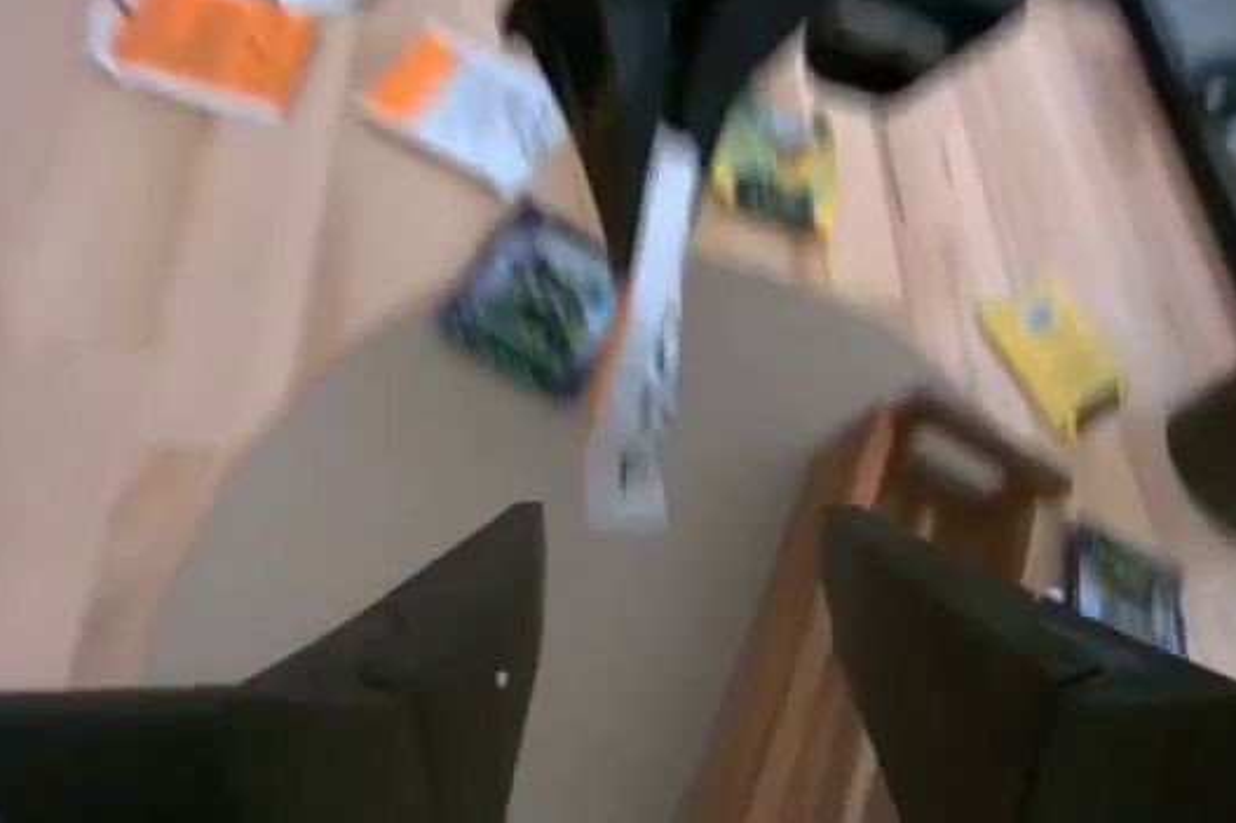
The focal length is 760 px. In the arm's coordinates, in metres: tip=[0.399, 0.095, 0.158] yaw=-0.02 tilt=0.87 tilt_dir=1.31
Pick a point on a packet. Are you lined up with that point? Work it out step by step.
Packet: pixel (639, 381)
Where the gripper would land, going straight down: (515, 684)
Offset right in the image ≈ -0.009 m (measured parallel to the ground, though from here the point appears right of the landing spot)
Offset up in the image ≈ 0.022 m
Image right, in the arm's axes = (cos(yaw), sin(yaw)) = (cos(-0.02), sin(-0.02)) = (1.000, -0.020)
Image up, in the arm's axes = (-sin(yaw), cos(yaw)) = (0.020, 1.000)
Move = offset right × image right + offset up × image up = -0.009 × (1.000, -0.020) + 0.022 × (0.020, 1.000) = (-0.009, 0.022) m
New position = tip + move = (0.399, 0.095) + (-0.009, 0.022) = (0.390, 0.117) m
Distance to move = √((-0.009)² + 0.022²) = 0.024 m
Lined up (within 0.02 m)? 0.024 ≥ 0.02, so no
